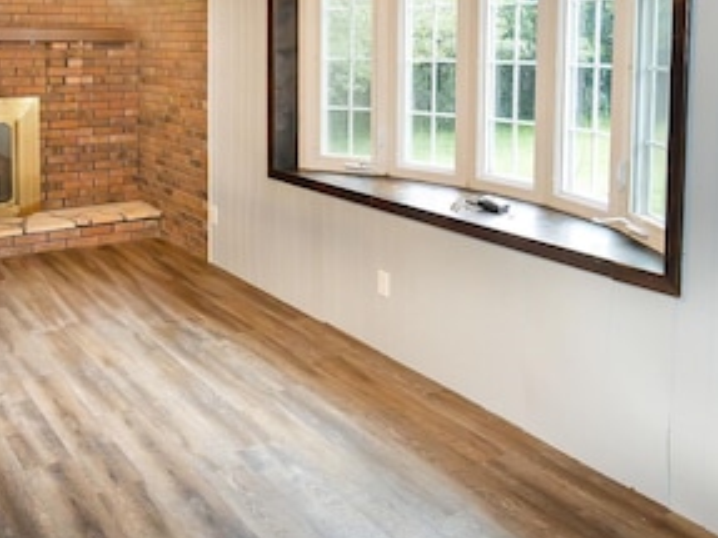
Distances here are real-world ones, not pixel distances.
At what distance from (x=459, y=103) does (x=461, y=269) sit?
112 centimetres

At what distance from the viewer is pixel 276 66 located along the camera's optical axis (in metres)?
6.08

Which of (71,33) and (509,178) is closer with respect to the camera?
(509,178)

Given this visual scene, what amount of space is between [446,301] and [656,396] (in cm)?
133

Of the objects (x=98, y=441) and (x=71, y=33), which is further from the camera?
(x=71, y=33)

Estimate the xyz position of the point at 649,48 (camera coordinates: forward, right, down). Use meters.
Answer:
(4.30, 1.05, -0.79)

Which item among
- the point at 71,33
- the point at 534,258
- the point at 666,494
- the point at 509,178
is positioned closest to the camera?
the point at 666,494

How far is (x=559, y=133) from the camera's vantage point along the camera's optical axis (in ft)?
16.1

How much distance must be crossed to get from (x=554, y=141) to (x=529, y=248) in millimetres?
872

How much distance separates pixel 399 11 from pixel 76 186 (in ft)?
9.89

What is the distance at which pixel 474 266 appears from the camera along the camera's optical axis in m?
4.60

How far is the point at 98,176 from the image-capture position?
25.9 ft

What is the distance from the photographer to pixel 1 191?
7.47 metres

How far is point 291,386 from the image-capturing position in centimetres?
476

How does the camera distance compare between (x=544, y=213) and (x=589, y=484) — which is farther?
(x=544, y=213)

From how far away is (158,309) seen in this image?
6.00m

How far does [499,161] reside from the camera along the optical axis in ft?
17.6

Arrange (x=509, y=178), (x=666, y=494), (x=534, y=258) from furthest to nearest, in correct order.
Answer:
(x=509, y=178) → (x=534, y=258) → (x=666, y=494)

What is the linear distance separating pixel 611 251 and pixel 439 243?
3.26ft

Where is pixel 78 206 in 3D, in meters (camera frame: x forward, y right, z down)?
(7.82, -1.93, -0.43)

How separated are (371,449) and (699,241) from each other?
4.45 ft

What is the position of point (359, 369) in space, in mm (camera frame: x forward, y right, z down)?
(5049, -1, 448)

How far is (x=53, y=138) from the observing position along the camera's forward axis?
25.1ft
